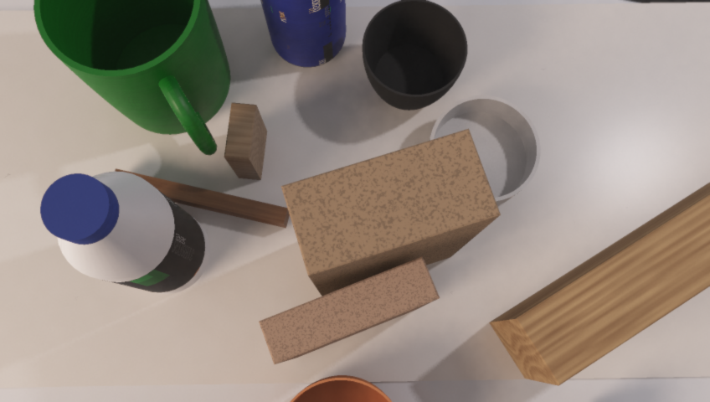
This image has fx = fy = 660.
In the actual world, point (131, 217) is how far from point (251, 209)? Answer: 4.7 inches
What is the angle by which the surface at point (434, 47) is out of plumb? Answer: 17 deg
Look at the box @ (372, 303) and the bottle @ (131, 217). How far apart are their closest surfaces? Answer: 2.5 inches
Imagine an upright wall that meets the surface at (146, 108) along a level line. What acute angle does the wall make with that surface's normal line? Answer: 88 deg
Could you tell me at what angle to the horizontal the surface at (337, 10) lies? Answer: 90 deg
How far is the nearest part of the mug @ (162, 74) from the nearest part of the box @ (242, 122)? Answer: 0.2 inches
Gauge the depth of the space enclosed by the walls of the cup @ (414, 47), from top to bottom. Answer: 1.8 inches
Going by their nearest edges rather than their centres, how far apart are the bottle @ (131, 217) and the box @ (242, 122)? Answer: 1.5 inches
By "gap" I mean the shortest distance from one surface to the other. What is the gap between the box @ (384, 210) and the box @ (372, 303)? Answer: 0.2 inches
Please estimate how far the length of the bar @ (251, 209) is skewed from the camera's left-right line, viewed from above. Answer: 13 deg
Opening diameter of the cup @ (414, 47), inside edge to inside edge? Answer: 2.5 inches
